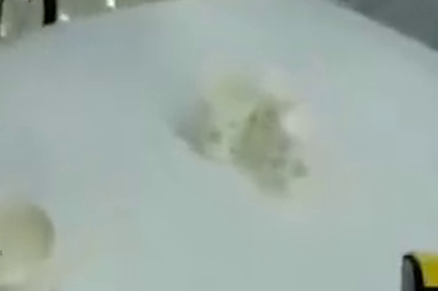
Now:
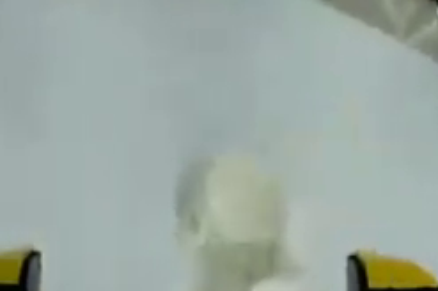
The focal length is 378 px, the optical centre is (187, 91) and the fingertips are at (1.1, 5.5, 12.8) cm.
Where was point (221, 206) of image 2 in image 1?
[223, 105]
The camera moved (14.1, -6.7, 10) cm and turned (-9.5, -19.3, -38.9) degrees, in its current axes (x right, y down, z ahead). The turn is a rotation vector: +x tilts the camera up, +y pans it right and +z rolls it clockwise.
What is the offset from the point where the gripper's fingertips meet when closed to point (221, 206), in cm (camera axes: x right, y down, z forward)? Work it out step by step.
Same point in image 1: (223, 105)
Lens distortion: small
Without the rotation = (223, 105) rotated by (9.5, 19.3, 38.9) degrees = (354, 111)
Parallax in x = 354 − 221 = 133 px
Pixels from centre = 354 − 187 = 167 px
Depth = (focal length × move right − pixels from centre × move ahead) ÷ parallax = (378 × 14.1 − 167 × 10) ÷ 133 = (5329.8 − 1670) ÷ 133 = 3659.8 ÷ 133 = 27.5 cm
Right of the camera ≈ 2.5 cm
Down from the camera ≈ 8.7 cm
Offset = (right, down, depth) − fingertips = (2.5, 8.7, 27.5) − (1.1, 5.5, 12.8) = (1.4, 3.2, 14.7) cm
Between the fingers? no
